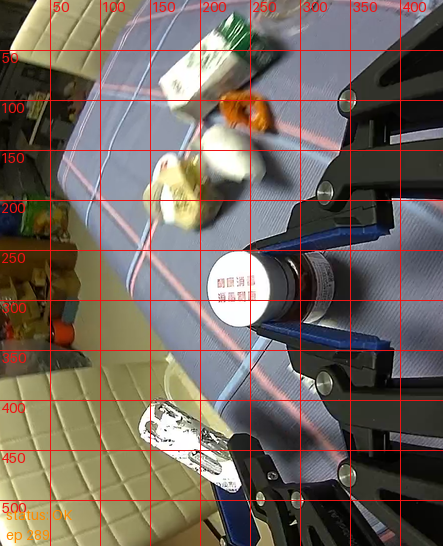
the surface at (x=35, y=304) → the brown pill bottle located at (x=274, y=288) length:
2293 mm.
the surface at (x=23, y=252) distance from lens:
1906 mm.
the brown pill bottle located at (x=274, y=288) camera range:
110 mm.
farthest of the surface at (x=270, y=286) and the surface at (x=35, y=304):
The surface at (x=35, y=304).
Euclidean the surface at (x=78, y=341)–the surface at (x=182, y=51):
2275 mm.
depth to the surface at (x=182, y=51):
299 mm.
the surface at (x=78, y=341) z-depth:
2144 mm.
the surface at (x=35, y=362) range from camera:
1796 mm.
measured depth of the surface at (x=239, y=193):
233 mm.
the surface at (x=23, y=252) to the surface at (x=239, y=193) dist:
2222 mm.
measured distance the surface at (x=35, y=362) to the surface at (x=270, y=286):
2231 mm.
